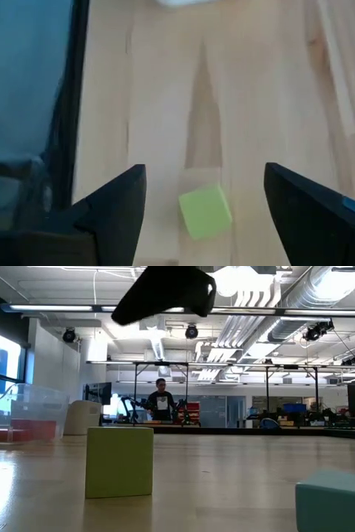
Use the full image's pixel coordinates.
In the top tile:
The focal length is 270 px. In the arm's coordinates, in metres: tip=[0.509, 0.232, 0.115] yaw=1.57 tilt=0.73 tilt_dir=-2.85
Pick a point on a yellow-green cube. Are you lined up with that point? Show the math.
Yellow-green cube: at (204, 212)
Going straight down, the gripper lands at: (231, 196)
Offset right in the picture ≈ -0.016 m
Offset up in the picture ≈ -0.012 m
Picture right, in the arm's axes = (cos(yaw), sin(yaw)) = (cos(1.57), sin(1.57)) = (0.001, 1.000)
Picture up, in the arm's axes = (-sin(yaw), cos(yaw)) = (-1.000, 0.001)
Move = offset right × picture right + offset up × picture up = -0.016 × (0.001, 1.000) + (-0.012) × (-1.000, 0.001) = (0.012, -0.016) m
Target = tip + move = (0.509, 0.232) + (0.012, -0.016) = (0.521, 0.216) m
Distance to move = √(0.012² + (-0.016)²) = 0.02000 m
Lined up (within 0.02 m)? 0.02000 ≥ 0.02, so no
